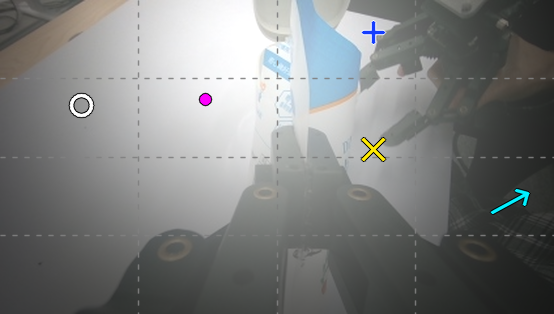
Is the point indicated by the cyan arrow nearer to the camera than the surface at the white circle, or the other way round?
The surface at the white circle, I think.
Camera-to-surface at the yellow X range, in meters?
The camera is 0.302m from the surface at the yellow X.
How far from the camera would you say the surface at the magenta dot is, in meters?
I'd say 0.331m.
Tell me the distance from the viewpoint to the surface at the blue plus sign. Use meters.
I'd say 0.425m.
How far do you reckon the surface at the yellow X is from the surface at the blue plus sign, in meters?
It's about 0.222m.
